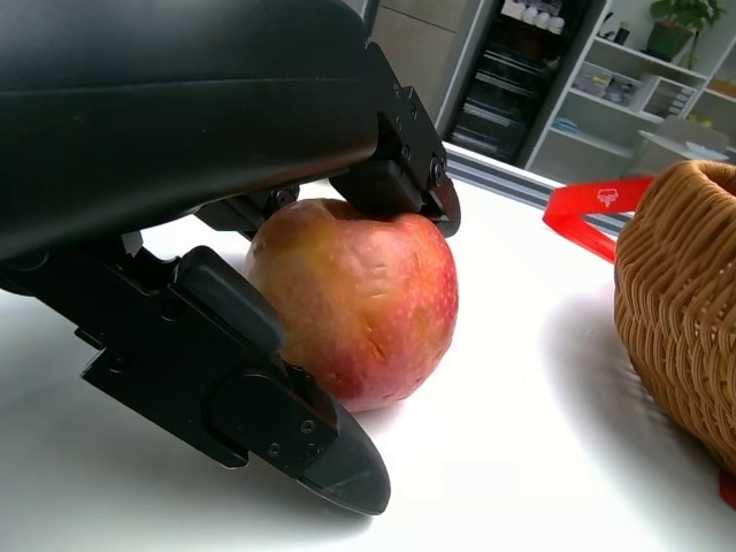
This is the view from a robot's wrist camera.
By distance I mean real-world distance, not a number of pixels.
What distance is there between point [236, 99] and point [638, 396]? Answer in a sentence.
Between point [236, 99] and point [638, 396], the distance is 22.1 cm.

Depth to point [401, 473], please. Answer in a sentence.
Looking through the camera, point [401, 473] is about 14.3 cm away.

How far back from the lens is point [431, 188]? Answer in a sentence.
Point [431, 188] has a depth from the camera of 13.8 cm.

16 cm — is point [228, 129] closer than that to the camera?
Yes

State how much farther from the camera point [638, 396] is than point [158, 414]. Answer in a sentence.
With point [158, 414] set to zero depth, point [638, 396] sits at 12.5 cm.

